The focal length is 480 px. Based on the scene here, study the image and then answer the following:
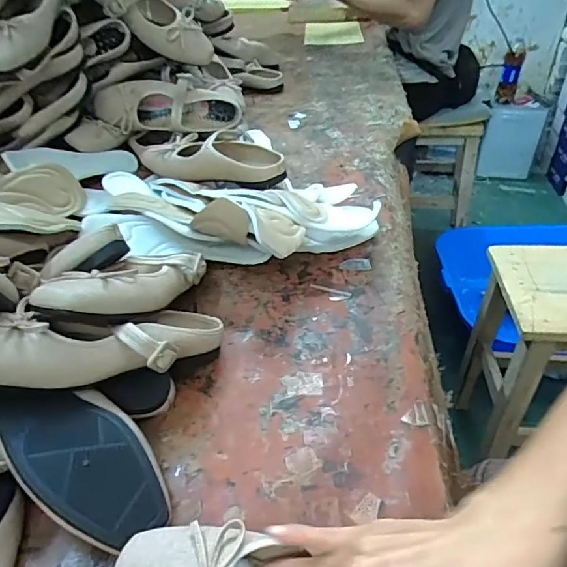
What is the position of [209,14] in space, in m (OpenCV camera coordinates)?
(-0.149, -0.545, 0.975)

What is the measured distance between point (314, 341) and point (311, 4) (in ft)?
4.823

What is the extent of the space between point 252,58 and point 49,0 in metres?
0.523

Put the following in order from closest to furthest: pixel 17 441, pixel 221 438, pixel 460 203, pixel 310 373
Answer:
pixel 17 441 → pixel 221 438 → pixel 310 373 → pixel 460 203

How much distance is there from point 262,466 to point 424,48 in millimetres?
1199

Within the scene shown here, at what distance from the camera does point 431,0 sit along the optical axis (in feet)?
3.768

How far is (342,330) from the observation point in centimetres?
51.7

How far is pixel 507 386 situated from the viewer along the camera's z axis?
88.6 cm

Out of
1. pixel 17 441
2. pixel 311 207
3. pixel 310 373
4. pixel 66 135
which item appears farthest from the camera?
pixel 66 135

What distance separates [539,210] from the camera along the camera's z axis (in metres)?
2.064

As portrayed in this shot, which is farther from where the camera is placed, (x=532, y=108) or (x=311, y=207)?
(x=532, y=108)

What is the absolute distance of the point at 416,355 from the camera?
0.483 meters

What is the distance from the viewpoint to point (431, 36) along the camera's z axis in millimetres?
1232

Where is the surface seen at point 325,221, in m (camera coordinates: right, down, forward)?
(0.050, -0.073, 0.574)

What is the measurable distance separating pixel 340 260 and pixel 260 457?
28.5 centimetres

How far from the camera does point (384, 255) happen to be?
61.6cm

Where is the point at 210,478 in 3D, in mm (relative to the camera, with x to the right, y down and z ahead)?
(-59, 159, 393)

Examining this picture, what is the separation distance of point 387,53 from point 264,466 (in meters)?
1.164

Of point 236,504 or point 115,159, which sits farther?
point 115,159

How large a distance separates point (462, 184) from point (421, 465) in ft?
4.093

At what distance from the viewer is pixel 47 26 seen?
0.695 m

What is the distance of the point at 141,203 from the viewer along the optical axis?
643 millimetres
